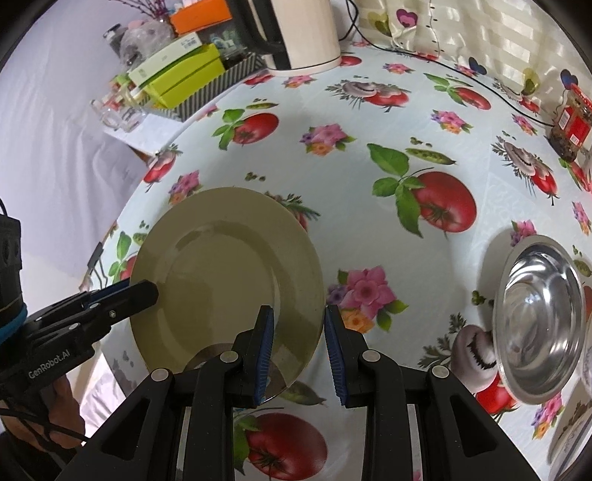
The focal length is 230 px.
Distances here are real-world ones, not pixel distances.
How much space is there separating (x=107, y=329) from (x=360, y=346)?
146 millimetres

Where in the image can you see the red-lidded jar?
(573, 121)

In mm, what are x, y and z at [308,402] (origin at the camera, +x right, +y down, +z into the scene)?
(9, 116, 137)

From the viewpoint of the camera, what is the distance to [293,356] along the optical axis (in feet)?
0.37

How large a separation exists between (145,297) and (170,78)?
40.9 cm

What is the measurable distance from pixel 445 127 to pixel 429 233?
0.512 feet

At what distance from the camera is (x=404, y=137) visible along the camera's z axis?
21.6 cm

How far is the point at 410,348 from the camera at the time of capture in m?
0.14

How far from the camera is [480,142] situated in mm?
194

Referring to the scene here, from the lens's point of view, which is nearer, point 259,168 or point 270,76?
point 259,168

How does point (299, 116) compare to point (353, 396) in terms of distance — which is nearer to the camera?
point (353, 396)

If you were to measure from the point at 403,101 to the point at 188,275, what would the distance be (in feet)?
1.06

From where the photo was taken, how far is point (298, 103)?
284mm

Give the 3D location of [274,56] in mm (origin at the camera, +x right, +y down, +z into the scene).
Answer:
(-35, -313, 298)

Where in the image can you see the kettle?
[296, 30]

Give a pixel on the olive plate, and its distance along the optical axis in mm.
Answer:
(229, 275), 144 mm

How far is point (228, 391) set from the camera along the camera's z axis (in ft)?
0.20

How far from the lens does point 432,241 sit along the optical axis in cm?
16.5

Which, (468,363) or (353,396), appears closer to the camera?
(353,396)

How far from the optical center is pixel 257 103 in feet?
1.01

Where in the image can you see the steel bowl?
[540, 316]
